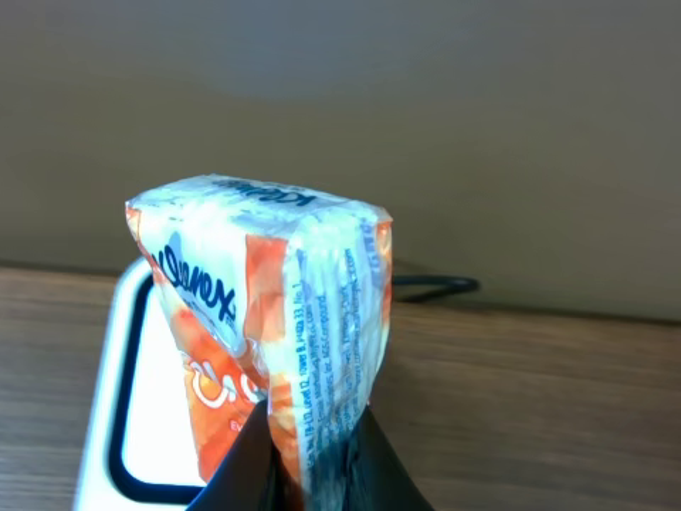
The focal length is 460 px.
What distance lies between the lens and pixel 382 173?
0.729 ft

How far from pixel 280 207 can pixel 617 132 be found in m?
0.188

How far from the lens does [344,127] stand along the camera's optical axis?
199 millimetres

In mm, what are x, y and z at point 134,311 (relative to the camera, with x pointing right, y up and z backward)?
(-78, -21, -168)

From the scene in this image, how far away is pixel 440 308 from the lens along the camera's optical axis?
299mm

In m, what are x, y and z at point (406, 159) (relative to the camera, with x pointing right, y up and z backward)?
(0.030, 0.044, -0.215)

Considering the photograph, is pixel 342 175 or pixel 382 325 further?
pixel 342 175

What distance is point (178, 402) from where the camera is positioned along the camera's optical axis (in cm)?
16.2

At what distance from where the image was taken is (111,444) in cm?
15.5

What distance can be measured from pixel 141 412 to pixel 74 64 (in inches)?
5.29

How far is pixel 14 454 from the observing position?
20.5cm

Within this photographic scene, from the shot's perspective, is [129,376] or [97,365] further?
[97,365]

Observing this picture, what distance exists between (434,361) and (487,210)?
0.308 ft

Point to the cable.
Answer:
(439, 288)

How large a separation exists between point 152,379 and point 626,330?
0.990 ft

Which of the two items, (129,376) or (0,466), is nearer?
(129,376)

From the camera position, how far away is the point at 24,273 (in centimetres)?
25.8

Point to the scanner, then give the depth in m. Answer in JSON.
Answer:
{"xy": [126, 413], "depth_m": 0.158}

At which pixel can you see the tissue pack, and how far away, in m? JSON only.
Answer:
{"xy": [268, 300], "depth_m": 0.067}

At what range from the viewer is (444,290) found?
0.292m
